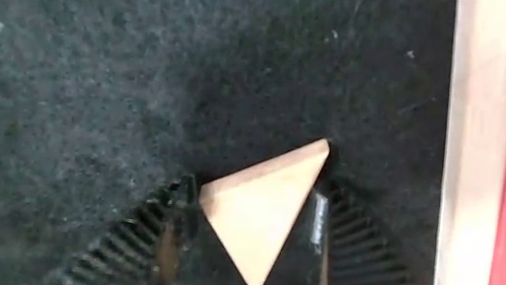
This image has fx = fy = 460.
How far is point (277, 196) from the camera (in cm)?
12.2
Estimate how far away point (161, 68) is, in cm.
11.5
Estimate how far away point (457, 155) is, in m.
0.11
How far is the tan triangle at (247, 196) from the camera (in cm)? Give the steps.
Physical span ≈ 2.4 cm
Endpoints: (215, 180), (294, 220)
Apparent span = √((294 − 215)² + (220 − 180)²) = 89 px
Distance = focal length × physical span ÷ apparent span = 460 × 2.4 ÷ 89 = 12.4 cm
